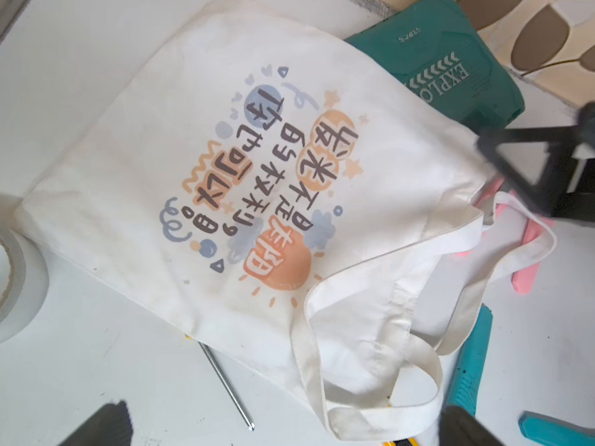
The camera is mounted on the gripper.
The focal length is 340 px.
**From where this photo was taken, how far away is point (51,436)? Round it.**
26 cm.

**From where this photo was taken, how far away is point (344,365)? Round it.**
33 cm.

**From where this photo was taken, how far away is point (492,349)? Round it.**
40 cm.

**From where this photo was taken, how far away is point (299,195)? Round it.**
38 cm.

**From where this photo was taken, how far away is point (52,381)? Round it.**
27 cm.

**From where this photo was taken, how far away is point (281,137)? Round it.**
39 cm.

